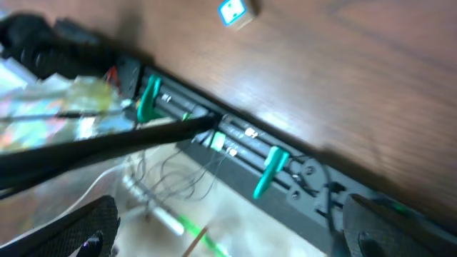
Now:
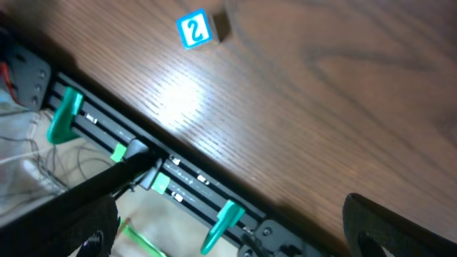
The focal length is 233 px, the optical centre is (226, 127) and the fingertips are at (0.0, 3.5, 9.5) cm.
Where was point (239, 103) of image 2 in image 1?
[276, 64]
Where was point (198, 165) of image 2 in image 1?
[246, 120]
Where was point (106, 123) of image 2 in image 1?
[177, 99]
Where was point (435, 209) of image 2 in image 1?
out of view
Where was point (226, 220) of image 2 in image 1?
[272, 164]
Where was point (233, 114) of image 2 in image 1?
[272, 74]
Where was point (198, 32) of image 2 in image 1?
[235, 10]
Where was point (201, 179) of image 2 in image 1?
[250, 132]
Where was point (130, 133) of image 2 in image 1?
[193, 102]
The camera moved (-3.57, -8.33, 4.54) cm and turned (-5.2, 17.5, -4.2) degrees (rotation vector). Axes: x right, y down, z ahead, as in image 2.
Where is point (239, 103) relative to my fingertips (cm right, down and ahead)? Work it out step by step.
Match in image 1: (276, 64)
Lens distortion: small
Corrected for the turn = (276, 64) rotated by (5.2, -17.5, 4.2) degrees = (210, 43)
Shift in y = 43 - 103 = -60 px
Pixels from centre = 43 - 127 = -84 px
Depth = (focal length × move down - pixels from centre × move ahead) / shift = (233 × (-8.33) - (-84) × 4.54) / (-60) = (-1940.89 - (-381.36)) / (-60) = -1559.53 / (-60) = 26.0 cm
Right of the camera = (x - centre x) × depth / focal length = (239 - 226) × 26.0 / 233 = 1.5 cm
Down from the camera = (y - centre y) × depth / focal length = (103 - 127) × 26.0 / 233 = -2.7 cm
From the fingertips = (right, down, depth) - fingertips = (1.5, -2.7, 26.0) - (0.0, 3.5, 9.5) = (1.5, -6.2, 16.5) cm
If I closed now, would that point be between the fingertips? no
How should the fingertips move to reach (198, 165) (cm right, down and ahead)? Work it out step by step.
Match in image 1: (246, 120)
Lens distortion: small
Corrected for the turn = (246, 120) rotated by (5.2, -17.5, 4.2) degrees = (175, 97)
Shift in y = 97 - 165 = -68 px
Pixels from centre = 97 - 127 = -30 px
Depth = (focal length × move down - pixels from centre × move ahead) / shift = (233 × (-8.33) - (-30) × 4.54) / (-68) = (-1940.89 - (-136.2)) / (-68) = -1804.69 / (-68) = 26.5 cm
Right of the camera = (x - centre x) × depth / focal length = (198 - 226) × 26.5 / 233 = -3.2 cm
Down from the camera = (y - centre y) × depth / focal length = (165 - 127) × 26.5 / 233 = 4.3 cm
From the fingertips = (right, down, depth) - fingertips = (-3.2, 4.3, 26.5) - (0.0, 3.5, 9.5) = (-3.2, 0.8, 17.0) cm
If I closed now, would that point be between the fingertips? no
